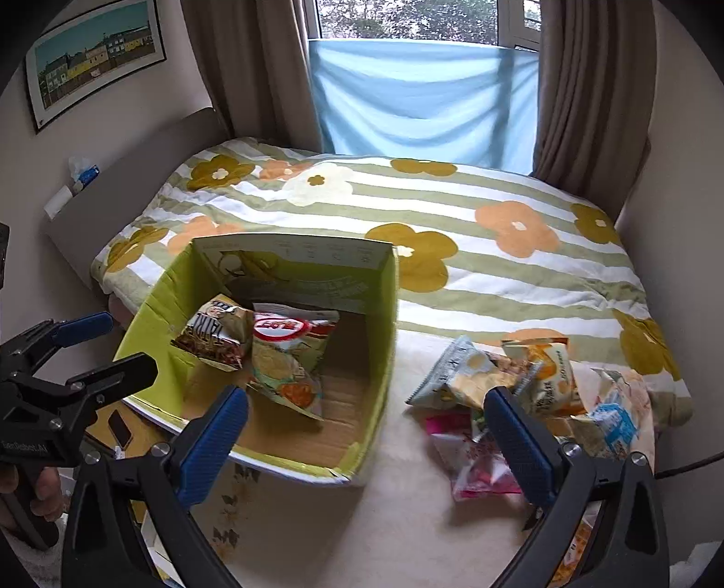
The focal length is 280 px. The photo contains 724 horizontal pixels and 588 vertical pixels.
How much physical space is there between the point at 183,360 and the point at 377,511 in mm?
329

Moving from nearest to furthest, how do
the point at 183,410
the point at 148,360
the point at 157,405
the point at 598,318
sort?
the point at 148,360
the point at 157,405
the point at 183,410
the point at 598,318

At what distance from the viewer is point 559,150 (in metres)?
0.89

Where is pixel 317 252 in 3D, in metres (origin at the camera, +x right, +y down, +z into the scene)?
(-0.056, -0.052, 0.347)

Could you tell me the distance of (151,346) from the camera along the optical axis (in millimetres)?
291

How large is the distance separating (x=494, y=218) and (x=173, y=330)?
2.955ft

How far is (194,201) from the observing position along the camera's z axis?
0.94 metres

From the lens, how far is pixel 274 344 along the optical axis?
28.1 cm

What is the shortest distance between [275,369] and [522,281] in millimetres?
656

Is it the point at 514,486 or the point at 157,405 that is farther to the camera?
the point at 157,405

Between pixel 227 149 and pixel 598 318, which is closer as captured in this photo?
pixel 598 318

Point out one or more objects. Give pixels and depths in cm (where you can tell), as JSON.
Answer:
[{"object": "red label", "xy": [281, 326], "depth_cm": 29.1}, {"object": "window", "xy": [409, 18]}, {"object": "green cardboard box", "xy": [386, 345], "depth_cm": 24.9}, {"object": "brown snack bag", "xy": [217, 336], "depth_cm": 31.5}, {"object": "flowered striped cover", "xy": [455, 217], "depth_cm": 83.5}]

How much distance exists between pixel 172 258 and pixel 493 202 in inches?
41.71

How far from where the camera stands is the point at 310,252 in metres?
0.35

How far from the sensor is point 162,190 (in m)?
0.97

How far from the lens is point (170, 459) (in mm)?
59

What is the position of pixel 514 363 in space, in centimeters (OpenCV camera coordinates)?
(16.7, 7.4, 26.8)

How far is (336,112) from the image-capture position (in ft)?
4.18
